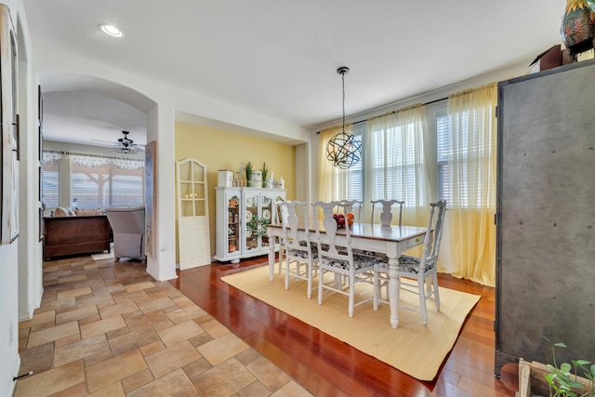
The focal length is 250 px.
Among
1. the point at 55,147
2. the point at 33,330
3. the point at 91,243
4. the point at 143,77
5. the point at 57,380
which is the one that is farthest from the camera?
the point at 55,147

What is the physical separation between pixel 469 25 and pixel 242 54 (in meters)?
2.17

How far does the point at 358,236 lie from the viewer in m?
2.26

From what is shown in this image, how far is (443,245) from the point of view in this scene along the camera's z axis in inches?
140

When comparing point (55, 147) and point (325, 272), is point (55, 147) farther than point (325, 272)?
Yes

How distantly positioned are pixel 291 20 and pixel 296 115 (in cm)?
246

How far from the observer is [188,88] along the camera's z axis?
3512 mm

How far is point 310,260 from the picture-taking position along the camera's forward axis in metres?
2.71

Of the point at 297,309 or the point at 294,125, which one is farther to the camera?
the point at 294,125

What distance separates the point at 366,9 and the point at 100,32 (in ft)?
7.91

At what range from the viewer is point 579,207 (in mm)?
1238

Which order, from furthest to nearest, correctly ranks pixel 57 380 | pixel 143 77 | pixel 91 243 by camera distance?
pixel 91 243 → pixel 143 77 → pixel 57 380

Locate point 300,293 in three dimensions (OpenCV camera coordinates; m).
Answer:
(0.04, 1.09, 2.85)

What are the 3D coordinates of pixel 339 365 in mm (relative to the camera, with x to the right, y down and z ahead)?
(280, 1106, 1636)

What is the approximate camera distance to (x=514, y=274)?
1.42 m

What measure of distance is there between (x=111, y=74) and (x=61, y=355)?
286cm

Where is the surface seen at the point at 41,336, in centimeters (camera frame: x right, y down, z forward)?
(-206, 111, 200)

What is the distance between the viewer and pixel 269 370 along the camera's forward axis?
160cm

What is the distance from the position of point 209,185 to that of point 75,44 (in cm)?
243

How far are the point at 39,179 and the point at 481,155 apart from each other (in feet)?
17.0

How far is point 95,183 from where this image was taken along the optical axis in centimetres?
716

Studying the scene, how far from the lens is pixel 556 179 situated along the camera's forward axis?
1.29 m

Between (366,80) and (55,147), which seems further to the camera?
(55,147)
